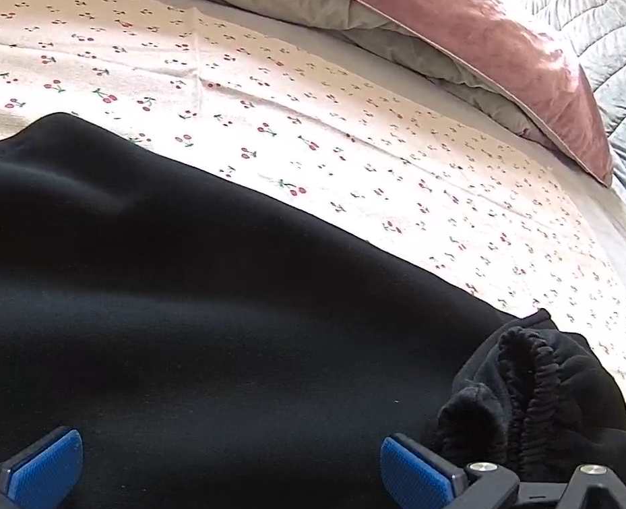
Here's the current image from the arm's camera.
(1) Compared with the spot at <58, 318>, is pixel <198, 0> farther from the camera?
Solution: yep
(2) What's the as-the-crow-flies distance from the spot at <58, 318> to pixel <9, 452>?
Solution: 5.1 cm
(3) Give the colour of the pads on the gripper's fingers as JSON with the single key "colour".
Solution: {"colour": "blue"}
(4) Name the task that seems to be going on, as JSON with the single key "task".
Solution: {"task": "handling or folding a garment on a bed"}
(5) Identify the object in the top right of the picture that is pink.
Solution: It looks like a pillow or cushion with a smooth, shiny cover.
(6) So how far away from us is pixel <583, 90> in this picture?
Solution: 85.2 cm
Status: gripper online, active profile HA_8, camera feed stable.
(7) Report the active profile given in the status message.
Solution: The active profile is HA_8.
